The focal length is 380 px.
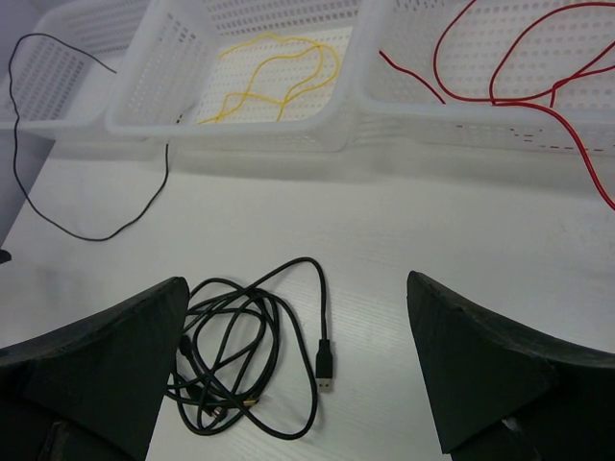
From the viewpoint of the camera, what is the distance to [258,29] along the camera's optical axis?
564 mm

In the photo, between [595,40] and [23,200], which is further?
[23,200]

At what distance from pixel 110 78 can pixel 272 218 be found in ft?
1.722

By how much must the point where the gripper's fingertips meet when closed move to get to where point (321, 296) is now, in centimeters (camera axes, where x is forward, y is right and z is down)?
(23.8, 1.8, 4.5)

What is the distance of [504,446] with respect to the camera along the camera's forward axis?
0.076 m

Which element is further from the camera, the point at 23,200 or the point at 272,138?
the point at 23,200

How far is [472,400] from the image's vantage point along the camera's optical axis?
9.0 cm

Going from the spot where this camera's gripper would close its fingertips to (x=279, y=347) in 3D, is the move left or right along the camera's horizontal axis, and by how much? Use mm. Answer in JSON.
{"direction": "left", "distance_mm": 25}

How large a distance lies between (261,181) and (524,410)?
17.18 inches

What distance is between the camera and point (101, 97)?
0.723m

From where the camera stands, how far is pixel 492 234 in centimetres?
34.2

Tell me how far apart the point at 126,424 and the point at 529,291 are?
316 millimetres

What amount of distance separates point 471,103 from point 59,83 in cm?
77.0

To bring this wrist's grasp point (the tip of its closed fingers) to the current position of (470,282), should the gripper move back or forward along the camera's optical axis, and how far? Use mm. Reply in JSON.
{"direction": "forward", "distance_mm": 187}

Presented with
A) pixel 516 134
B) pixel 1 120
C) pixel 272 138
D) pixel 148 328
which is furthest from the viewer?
pixel 1 120

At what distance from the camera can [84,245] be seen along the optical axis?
0.591 meters

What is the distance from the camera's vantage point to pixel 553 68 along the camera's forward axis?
1.202ft

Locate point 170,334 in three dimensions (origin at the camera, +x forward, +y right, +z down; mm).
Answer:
(129, -47, 35)

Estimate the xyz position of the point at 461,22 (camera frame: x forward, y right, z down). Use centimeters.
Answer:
(42.8, 17.4, -24.0)

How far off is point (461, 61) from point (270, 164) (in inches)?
9.80

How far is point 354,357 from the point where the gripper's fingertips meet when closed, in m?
0.233

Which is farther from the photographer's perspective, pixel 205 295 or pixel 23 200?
pixel 23 200

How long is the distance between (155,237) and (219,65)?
28.8 centimetres

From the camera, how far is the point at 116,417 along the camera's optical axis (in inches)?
3.68

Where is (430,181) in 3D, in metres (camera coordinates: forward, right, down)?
(0.385, 0.124, -0.053)

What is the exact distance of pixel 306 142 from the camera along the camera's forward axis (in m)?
0.413

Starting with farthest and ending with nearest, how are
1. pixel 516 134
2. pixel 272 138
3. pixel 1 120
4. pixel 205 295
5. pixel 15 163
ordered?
pixel 15 163 > pixel 1 120 > pixel 205 295 > pixel 272 138 > pixel 516 134
